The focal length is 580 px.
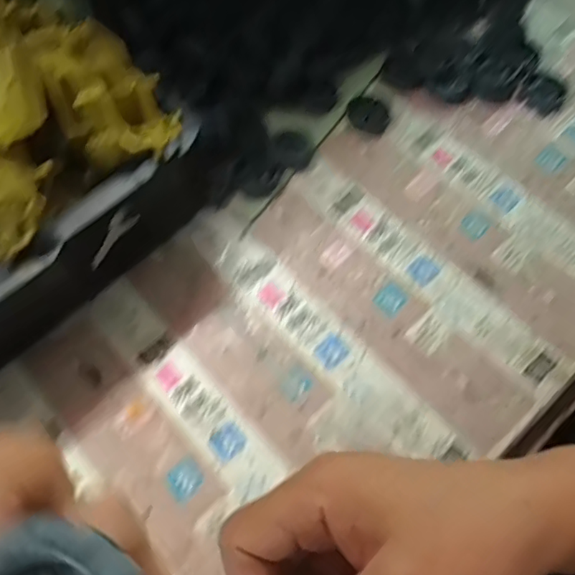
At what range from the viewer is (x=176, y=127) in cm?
36.3

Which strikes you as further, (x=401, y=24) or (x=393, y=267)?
(x=401, y=24)

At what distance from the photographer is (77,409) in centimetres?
39.4

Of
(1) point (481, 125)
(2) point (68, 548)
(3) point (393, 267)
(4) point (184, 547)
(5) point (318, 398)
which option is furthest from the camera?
(1) point (481, 125)

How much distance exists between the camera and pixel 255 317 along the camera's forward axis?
420mm

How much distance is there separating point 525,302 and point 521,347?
4.2cm

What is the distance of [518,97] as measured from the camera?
0.495m

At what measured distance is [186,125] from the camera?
36.8 cm

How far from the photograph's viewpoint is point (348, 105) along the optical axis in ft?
1.651

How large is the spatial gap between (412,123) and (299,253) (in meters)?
0.162

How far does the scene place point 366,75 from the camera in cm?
51.3

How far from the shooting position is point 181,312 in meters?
0.425

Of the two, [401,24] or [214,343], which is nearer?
[214,343]

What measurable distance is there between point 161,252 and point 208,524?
204 millimetres

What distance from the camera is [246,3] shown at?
0.472 meters

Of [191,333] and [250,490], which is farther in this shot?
[191,333]

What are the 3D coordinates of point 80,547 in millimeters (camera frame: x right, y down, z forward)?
(-39, 49, 110)

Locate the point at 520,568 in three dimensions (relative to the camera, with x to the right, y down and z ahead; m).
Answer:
(0.080, 0.096, 0.197)

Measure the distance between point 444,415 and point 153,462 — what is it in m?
0.196

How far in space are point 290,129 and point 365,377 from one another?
223mm

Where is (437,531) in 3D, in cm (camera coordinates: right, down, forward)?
(5.2, 8.5, 20.0)

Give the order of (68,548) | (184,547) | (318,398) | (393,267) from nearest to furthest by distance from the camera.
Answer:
(68,548) → (184,547) → (318,398) → (393,267)
